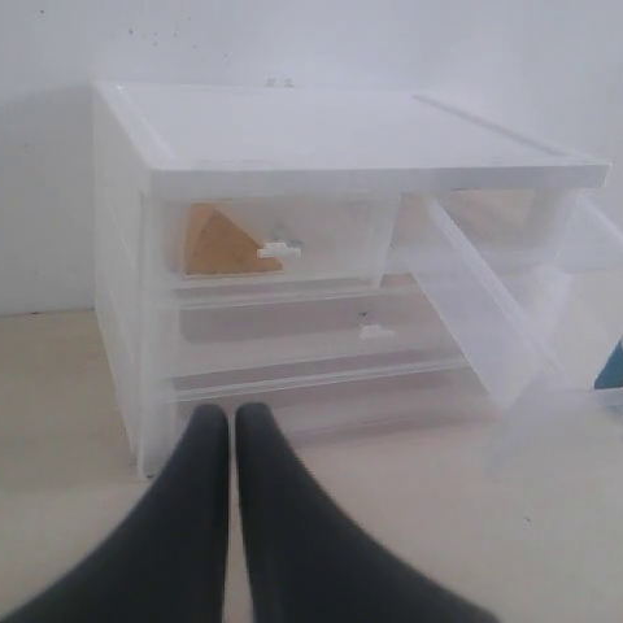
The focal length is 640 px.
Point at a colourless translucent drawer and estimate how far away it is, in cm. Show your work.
Location: (208, 243)
Opposite edges: (150, 245), (390, 237)
Size in pixels = √((390 - 150)² + (245 - 237)²) = 240 px
Physical size ≈ 17.0 cm
Distance = focal length · physical size / size in pixels = 640 · 17.0 / 240 = 45.3 cm
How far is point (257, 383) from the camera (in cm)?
48.0
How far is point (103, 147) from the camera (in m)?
0.54
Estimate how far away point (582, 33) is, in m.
0.70
